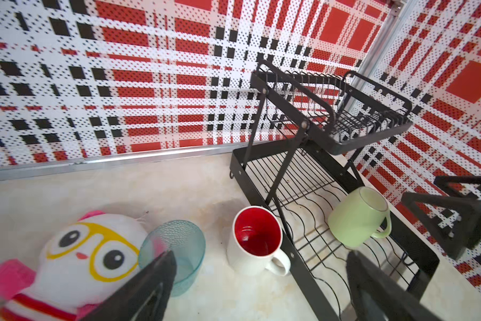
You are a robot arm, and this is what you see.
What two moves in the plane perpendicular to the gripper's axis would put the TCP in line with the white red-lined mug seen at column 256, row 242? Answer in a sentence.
The in-plane displacement from the gripper axis to the white red-lined mug seen at column 256, row 242 amounts to 0.004 m left and 0.208 m down.

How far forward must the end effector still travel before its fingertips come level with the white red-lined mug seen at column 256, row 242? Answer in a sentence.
Counting only the direction the gripper points, the white red-lined mug seen at column 256, row 242 is ahead of the jaw tips by 0.184 m.

